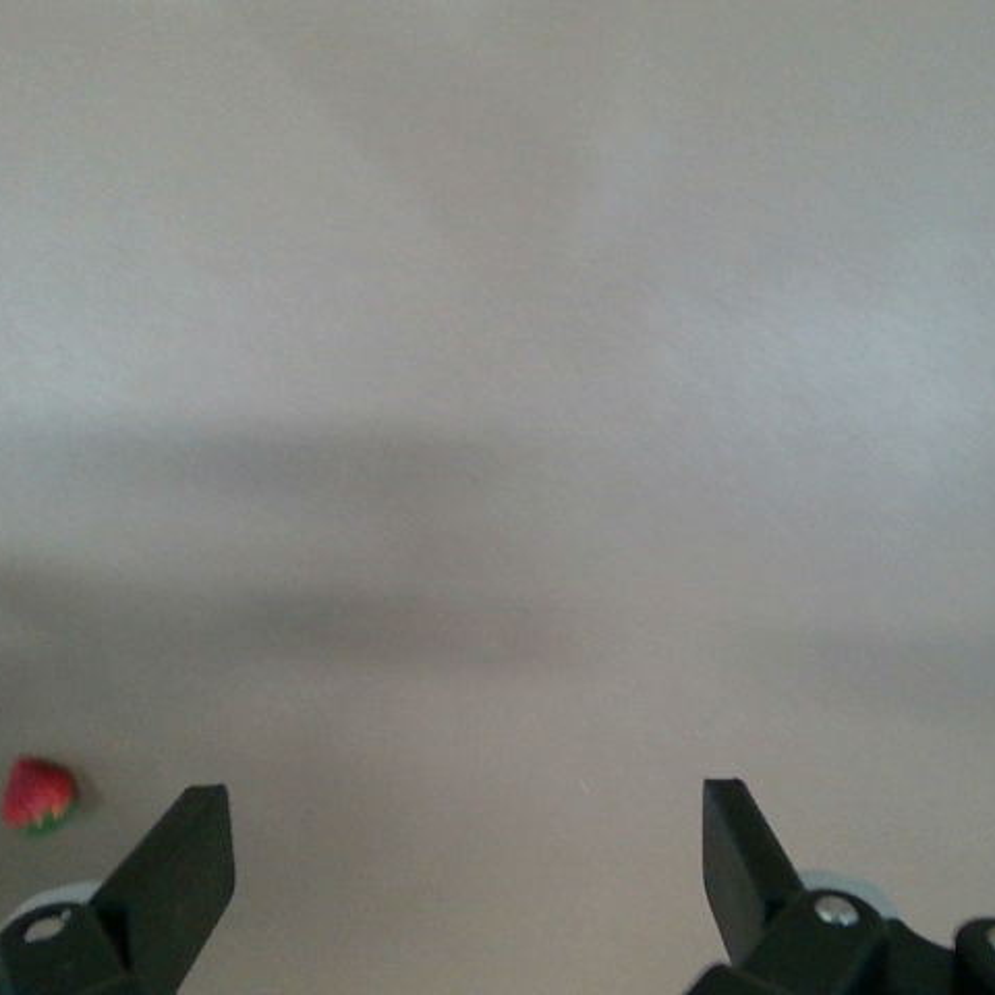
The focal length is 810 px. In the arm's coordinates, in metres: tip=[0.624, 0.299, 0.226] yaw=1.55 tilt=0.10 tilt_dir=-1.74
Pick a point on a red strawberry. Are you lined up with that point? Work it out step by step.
Red strawberry: pixel (40, 792)
Going straight down, the gripper lands at: (540, 577)
Error right in the picture: about -0.256 m
Error up in the picture: about -0.110 m
Picture right, in the arm's axes = (cos(yaw), sin(yaw)) = (cos(1.55), sin(1.55)) = (0.021, 1.000)
Picture up, in the arm's axes = (-sin(yaw), cos(yaw)) = (-1.000, 0.021)
Move = error right * picture right + error up * picture up = -0.256 * (0.021, 1.000) + (-0.110) * (-1.000, 0.021) = (0.105, -0.258) m
Target = tip + move = (0.624, 0.299) + (0.105, -0.258) = (0.729, 0.041) m
Length of the move = sqrt(0.105^2 + (-0.258)^2) = 0.279 m
Lined up (within 0.02 m)? 0.279 >= 0.02, so no
